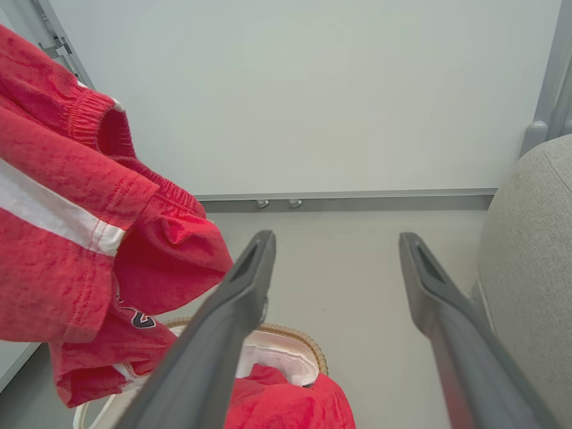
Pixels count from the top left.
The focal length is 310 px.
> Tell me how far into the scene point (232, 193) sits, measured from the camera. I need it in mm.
Roughly 872 mm
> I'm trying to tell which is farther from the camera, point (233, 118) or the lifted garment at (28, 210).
Point (233, 118)
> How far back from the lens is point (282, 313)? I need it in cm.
Roughly 62.9 cm
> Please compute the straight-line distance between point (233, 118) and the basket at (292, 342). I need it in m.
Roughly 0.509 m
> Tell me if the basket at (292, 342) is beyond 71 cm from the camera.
No
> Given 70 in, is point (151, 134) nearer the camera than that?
Yes
